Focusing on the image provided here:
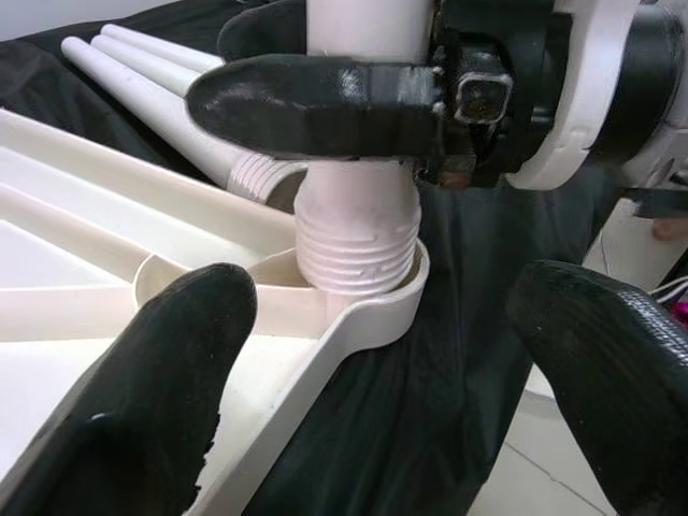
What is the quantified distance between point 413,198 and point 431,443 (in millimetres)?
103

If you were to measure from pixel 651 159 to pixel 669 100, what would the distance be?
0.017m

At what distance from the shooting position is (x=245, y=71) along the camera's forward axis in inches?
3.72

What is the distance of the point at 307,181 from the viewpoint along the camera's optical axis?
0.536ft

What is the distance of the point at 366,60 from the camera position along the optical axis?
108 mm

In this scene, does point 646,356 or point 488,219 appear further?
point 488,219

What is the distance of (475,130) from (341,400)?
0.134 m

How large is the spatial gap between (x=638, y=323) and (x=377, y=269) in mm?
113

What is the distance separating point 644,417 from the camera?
63 mm

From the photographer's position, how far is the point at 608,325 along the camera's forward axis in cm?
6.9

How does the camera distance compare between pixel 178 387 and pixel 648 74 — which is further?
pixel 648 74

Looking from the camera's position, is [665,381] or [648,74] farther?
[648,74]

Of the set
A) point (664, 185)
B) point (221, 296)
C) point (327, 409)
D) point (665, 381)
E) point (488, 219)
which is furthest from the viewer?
point (488, 219)

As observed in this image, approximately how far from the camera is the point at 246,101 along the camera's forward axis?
0.095 meters

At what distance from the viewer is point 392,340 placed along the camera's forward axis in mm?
217

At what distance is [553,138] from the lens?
0.108 meters

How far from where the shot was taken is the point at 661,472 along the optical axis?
0.060m

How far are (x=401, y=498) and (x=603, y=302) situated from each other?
0.429ft

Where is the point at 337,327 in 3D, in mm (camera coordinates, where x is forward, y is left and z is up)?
(183, 5, -30)

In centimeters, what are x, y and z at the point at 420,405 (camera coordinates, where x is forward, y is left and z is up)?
(19.4, -3.2, -6.7)

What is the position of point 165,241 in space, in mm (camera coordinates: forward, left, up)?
(223, 95, 8)

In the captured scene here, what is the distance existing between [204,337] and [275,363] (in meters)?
0.120

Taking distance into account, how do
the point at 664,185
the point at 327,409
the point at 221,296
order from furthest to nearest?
the point at 327,409 → the point at 664,185 → the point at 221,296
